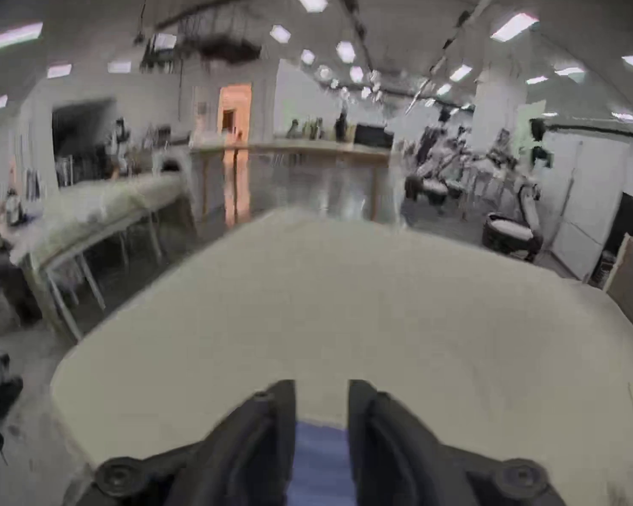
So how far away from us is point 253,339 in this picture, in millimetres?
Maybe 443 millimetres.
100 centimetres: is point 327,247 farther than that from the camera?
No
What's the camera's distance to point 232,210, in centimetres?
270.4 centimetres, roughly.
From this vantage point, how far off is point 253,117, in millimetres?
I'd estimate 6239 millimetres.
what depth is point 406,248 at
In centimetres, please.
It's about 88.4 centimetres away.
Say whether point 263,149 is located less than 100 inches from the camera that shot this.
Yes
